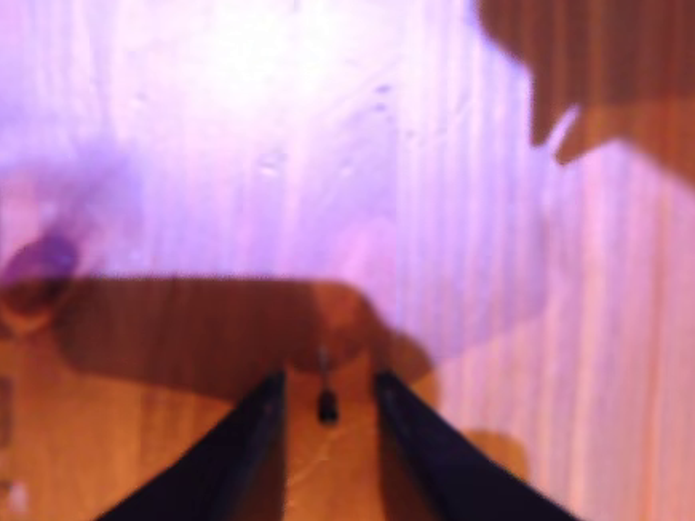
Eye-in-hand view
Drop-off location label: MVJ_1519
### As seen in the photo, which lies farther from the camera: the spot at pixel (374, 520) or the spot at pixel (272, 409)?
Looks like the spot at pixel (374, 520).

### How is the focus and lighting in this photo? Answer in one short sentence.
The photo is blurry, with a bright purplish-white glare and dark shadows.

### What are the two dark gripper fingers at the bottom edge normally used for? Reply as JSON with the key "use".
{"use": "gripping and picking up objects"}

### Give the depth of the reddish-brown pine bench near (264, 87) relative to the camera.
Roughly 12.8 cm.

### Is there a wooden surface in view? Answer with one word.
Yes

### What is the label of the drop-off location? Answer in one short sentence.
The drop-off location label is MVJ_1519.

